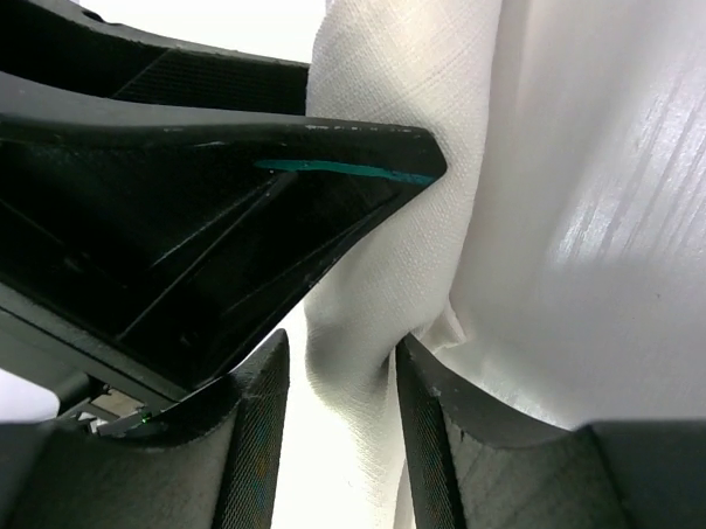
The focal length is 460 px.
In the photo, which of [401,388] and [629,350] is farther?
[401,388]

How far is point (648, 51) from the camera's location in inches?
3.57

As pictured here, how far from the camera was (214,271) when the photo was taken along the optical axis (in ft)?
0.343

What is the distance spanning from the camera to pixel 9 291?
0.078 m

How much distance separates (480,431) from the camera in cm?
7.2

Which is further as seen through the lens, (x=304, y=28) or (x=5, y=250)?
(x=304, y=28)

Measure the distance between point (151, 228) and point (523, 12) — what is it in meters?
0.099

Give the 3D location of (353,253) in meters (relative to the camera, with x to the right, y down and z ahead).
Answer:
(0.000, -0.003, 0.126)

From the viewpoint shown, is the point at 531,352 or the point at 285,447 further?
the point at 285,447

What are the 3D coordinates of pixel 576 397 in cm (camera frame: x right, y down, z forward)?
(5.7, 3.4, 11.6)

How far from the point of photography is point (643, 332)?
101 mm

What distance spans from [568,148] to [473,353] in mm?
66

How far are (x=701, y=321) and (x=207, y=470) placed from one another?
96 mm

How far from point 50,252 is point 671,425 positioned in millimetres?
98

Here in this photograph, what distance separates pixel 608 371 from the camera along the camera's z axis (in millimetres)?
108

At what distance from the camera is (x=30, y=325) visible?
0.280 feet

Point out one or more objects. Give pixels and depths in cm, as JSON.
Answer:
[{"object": "utensil", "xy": [339, 167], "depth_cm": 9.9}, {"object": "cloth", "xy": [427, 74], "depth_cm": 10.4}]

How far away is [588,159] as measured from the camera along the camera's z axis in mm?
103
